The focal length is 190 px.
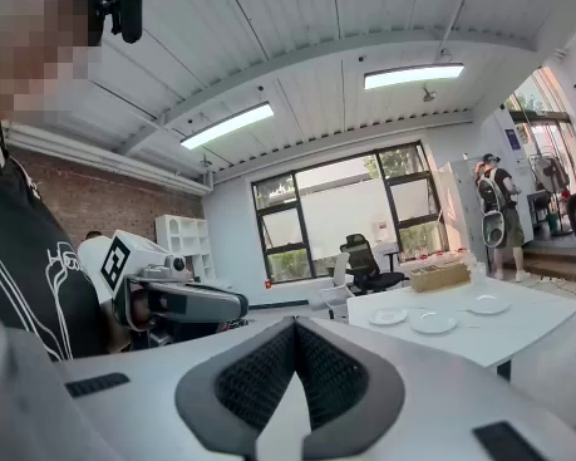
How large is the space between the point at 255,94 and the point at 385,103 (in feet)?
6.555

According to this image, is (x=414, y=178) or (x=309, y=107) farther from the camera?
(x=414, y=178)

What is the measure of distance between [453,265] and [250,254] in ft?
11.189

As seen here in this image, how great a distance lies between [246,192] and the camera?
12.501 ft

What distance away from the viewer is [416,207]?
3.129 meters

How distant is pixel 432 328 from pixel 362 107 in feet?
10.127

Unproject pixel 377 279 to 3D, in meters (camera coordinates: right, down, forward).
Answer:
(1.193, 0.664, 2.345)

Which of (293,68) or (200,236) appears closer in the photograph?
(293,68)

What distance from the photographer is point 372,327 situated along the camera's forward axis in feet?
1.984

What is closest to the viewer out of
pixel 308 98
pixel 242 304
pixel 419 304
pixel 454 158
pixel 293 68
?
pixel 242 304

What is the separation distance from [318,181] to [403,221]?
6.028ft

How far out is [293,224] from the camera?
3836 millimetres

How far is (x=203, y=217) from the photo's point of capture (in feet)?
13.170

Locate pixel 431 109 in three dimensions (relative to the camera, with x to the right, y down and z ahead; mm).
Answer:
(2553, -2186, 2524)

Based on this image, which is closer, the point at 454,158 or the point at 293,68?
the point at 293,68

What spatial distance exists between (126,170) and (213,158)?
1.553 metres

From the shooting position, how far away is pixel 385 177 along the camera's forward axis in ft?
10.808

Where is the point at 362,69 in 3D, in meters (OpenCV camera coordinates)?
(0.857, -1.921, 1.742)

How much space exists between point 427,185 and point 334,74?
105.00 inches

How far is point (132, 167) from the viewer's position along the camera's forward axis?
2191 millimetres

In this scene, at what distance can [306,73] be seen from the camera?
1780mm

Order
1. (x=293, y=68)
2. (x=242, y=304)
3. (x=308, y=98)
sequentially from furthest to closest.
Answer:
(x=308, y=98) > (x=293, y=68) > (x=242, y=304)

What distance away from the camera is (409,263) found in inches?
111.24
